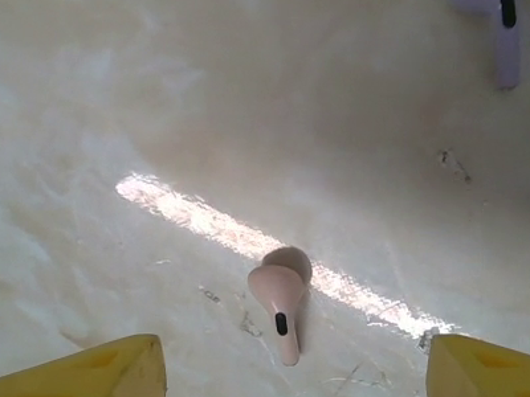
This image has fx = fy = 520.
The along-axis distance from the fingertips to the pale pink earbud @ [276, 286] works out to 5.1 cm.
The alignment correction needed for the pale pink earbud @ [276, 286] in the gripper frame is 0.5 cm left and 2.5 cm down.
